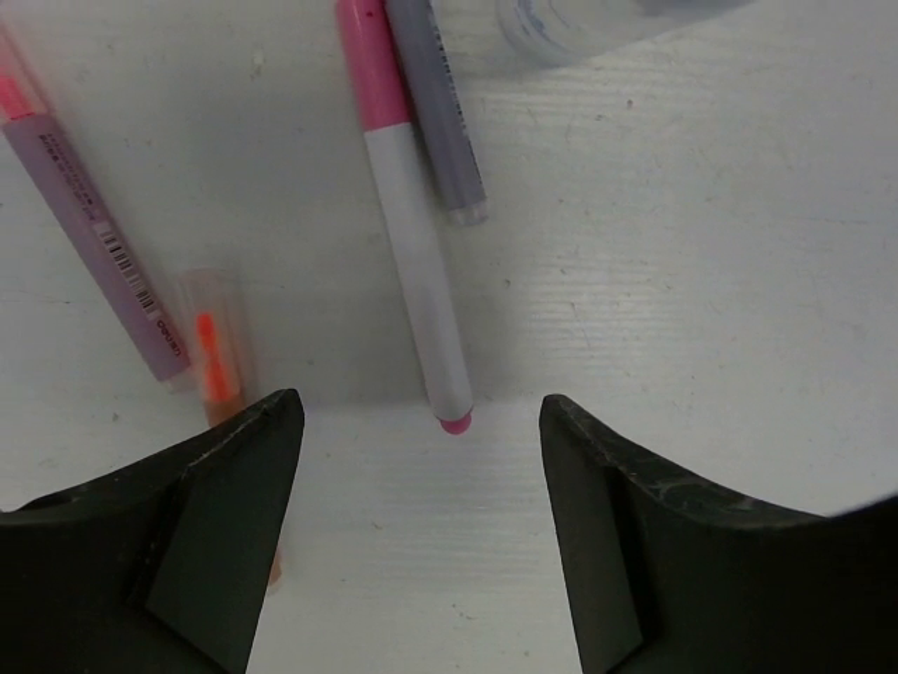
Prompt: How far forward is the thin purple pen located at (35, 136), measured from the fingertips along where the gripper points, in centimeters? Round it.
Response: about 4 centimetres

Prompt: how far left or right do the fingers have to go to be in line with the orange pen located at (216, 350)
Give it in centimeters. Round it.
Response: left 6 centimetres

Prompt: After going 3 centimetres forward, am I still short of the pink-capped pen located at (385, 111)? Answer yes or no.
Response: yes

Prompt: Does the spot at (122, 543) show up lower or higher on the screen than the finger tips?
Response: lower

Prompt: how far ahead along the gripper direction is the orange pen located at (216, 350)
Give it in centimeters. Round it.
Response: about 2 centimetres

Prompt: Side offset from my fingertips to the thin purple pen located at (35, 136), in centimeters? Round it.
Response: left 10 centimetres

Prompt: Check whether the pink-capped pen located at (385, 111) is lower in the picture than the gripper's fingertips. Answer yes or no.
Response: no

